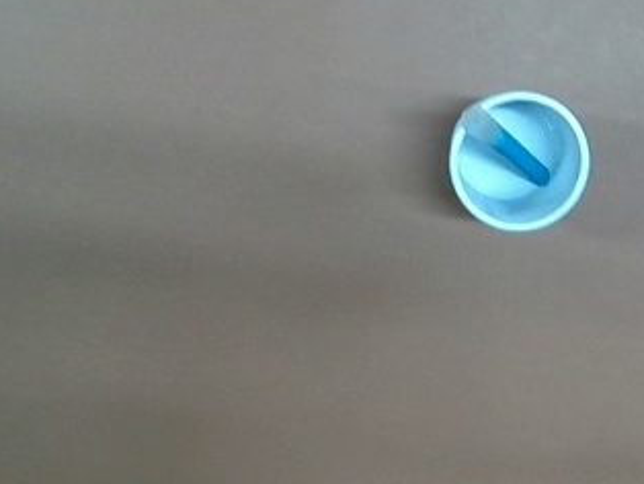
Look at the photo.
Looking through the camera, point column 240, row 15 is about 60.2 centimeters away.
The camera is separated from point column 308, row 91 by 60.5 centimeters.
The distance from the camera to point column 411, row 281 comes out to 62.2 centimeters.
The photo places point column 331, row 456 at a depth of 66.1 centimeters.
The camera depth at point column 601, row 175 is 58.2 centimeters.
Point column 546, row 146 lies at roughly 57.7 centimeters from the camera.
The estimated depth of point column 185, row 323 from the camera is 65.7 centimeters.
